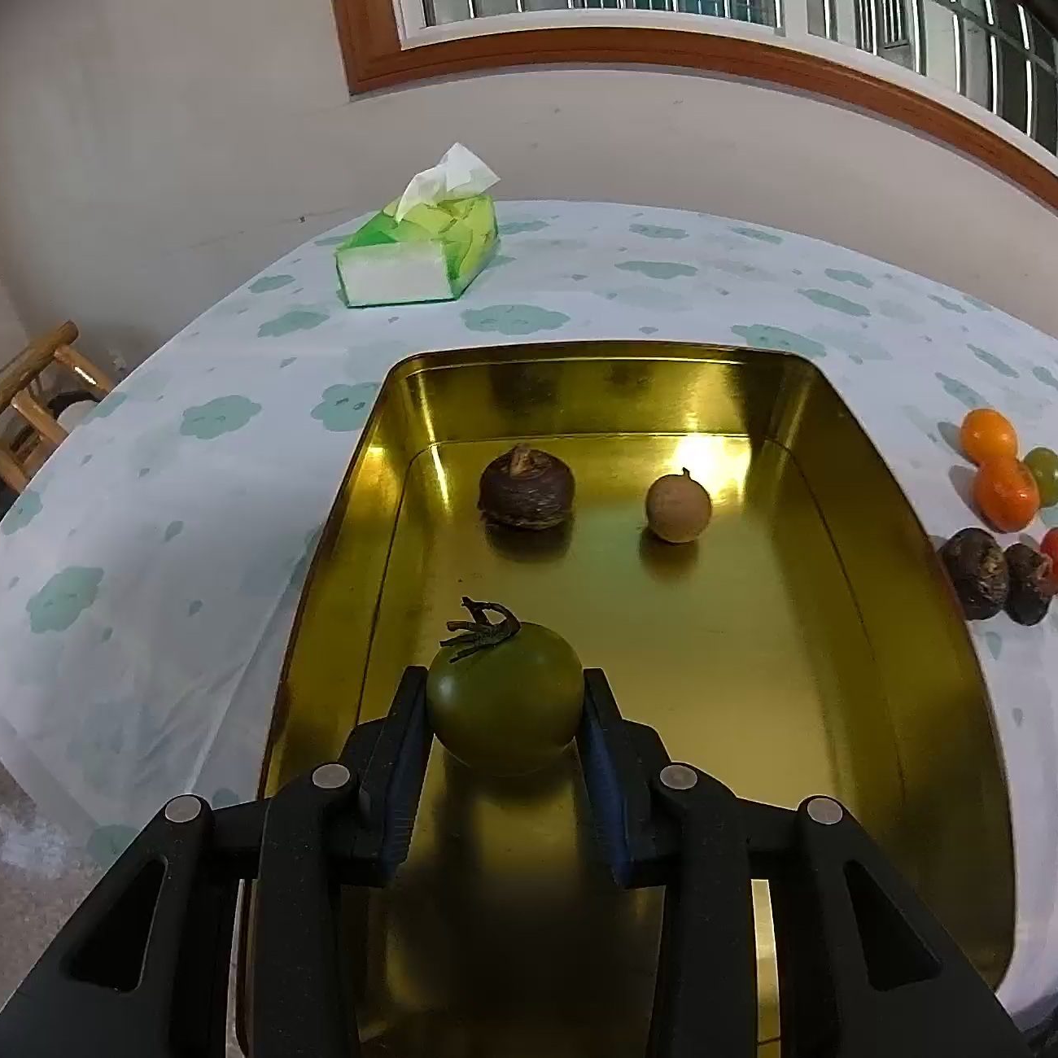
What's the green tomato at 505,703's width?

around 1.3 inches

